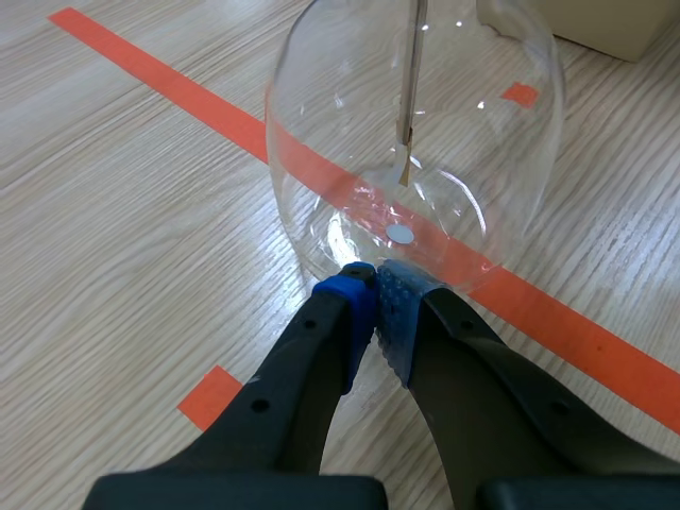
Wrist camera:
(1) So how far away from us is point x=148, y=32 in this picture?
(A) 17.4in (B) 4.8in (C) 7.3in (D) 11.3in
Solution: D
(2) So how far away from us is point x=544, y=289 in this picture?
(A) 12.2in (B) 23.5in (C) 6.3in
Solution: C
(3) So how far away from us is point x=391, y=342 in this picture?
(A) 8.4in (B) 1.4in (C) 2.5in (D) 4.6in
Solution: D
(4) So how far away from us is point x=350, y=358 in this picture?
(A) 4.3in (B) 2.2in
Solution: A
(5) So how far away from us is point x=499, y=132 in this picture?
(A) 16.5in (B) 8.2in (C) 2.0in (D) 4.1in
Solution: B
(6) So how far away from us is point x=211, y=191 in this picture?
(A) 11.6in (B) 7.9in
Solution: B
